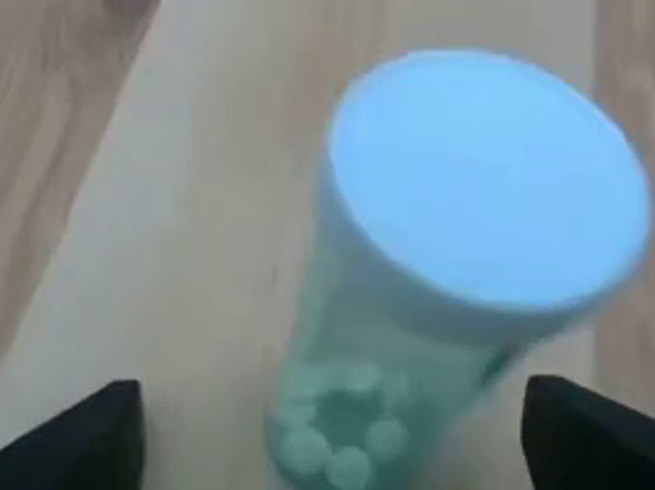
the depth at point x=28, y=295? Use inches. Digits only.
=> 4.6
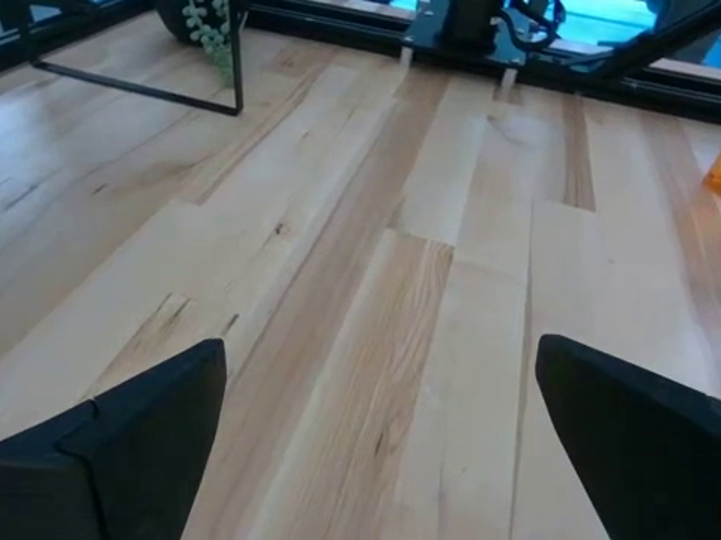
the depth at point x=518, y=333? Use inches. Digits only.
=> 9.9
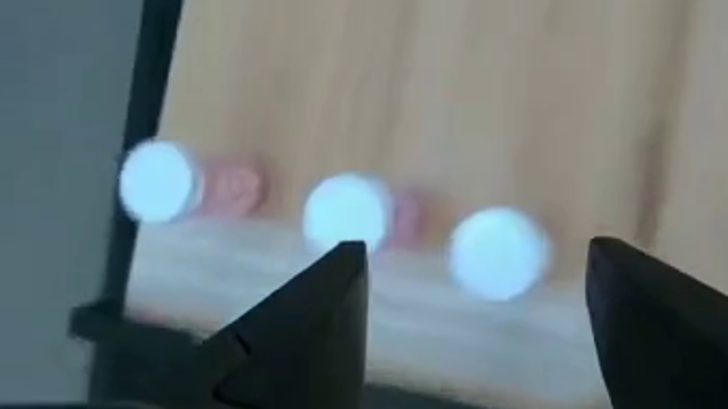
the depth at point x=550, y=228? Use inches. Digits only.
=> 10.0
